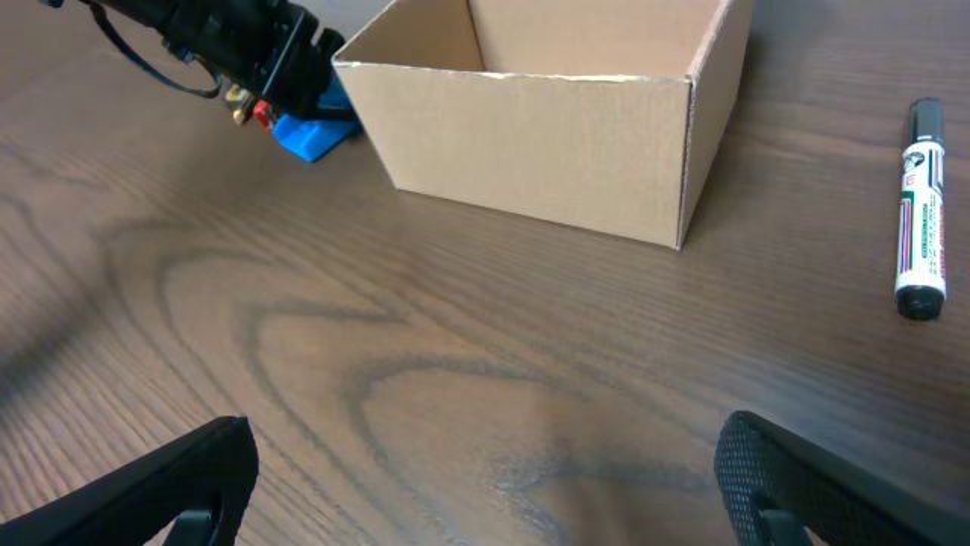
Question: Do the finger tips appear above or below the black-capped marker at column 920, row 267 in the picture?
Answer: Below.

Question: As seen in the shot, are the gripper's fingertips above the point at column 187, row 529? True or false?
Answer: True.

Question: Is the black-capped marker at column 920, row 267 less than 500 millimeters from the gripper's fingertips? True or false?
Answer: True.

